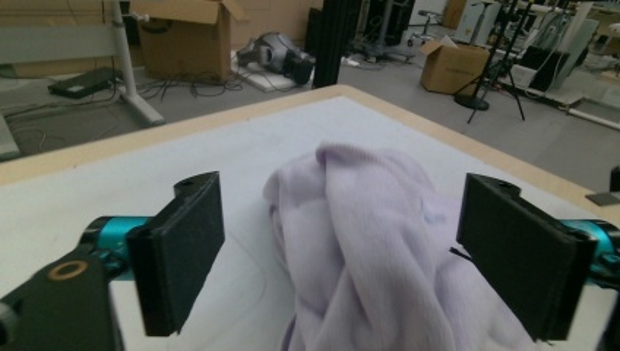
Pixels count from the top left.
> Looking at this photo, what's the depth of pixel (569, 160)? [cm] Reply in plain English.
From where the picture was taken, pixel (569, 160) is about 191.6 centimetres away.
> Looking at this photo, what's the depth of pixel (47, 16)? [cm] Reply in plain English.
From where the picture was taken, pixel (47, 16) is about 154.6 centimetres away.
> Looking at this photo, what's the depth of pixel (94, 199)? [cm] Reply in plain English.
From where the picture was taken, pixel (94, 199) is about 27.3 centimetres away.
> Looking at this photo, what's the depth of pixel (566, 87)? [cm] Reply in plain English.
From where the picture was taken, pixel (566, 87) is about 304.4 centimetres away.
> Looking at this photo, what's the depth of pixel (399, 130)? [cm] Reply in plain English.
From where the picture was taken, pixel (399, 130) is about 46.1 centimetres away.
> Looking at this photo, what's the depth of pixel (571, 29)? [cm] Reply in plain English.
From where the picture was taken, pixel (571, 29) is about 271.9 centimetres away.
